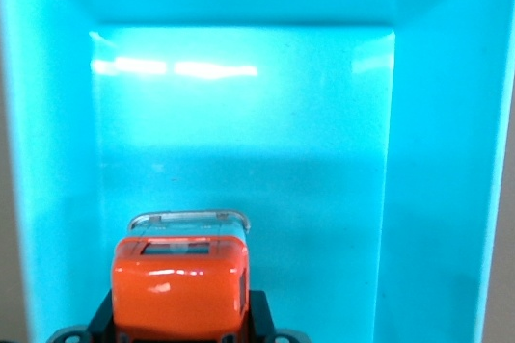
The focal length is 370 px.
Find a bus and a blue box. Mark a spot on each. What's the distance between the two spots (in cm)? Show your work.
Bus: at (180, 262), depth: about 11.8 cm
Blue box: at (318, 91), depth: about 27.5 cm
Offset across the image: about 12.5 cm
Depth offset = 27.5 - 11.8 = 15.7 cm
Straight-line distance = sqrt(offset across the image^2 + depth offset^2) = sqrt(12.5^2 + 15.7^2) = 20.1 cm
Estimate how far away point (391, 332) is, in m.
0.27
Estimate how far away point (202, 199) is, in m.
0.29
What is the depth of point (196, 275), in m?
0.12
